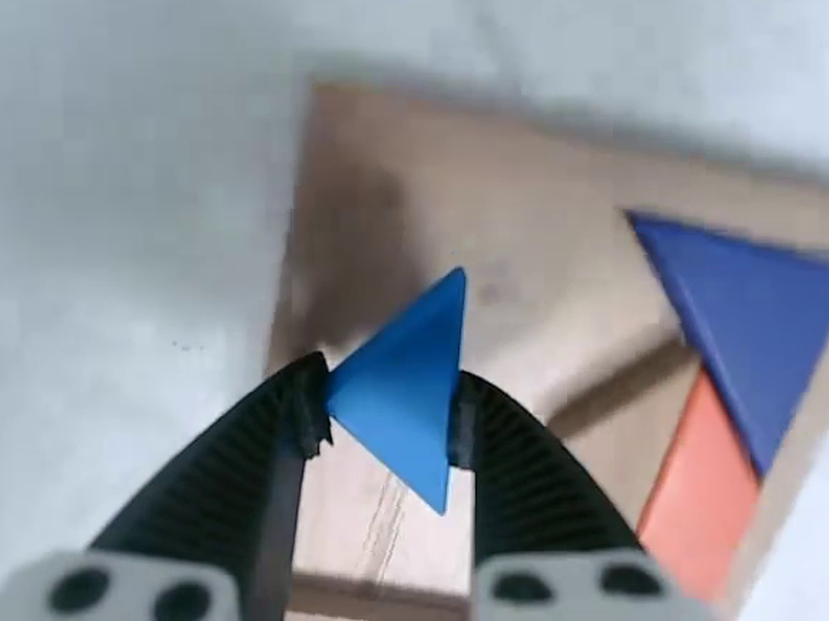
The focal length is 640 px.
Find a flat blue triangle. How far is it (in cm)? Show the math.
Location: (404, 395)
Opposite edges: (328, 379), (456, 391)
Apparent size = √((456 - 328)² + (391 - 379)²) = 129 px
True size ≈ 2.3 cm
Distance = focal length × true size / apparent size = 640 × 2.3 / 129 = 11.4 cm
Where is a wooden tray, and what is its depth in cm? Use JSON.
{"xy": [371, 221], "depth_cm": 11.9}
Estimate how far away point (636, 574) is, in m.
0.07
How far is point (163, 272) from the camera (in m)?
0.12
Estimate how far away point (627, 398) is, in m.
0.14
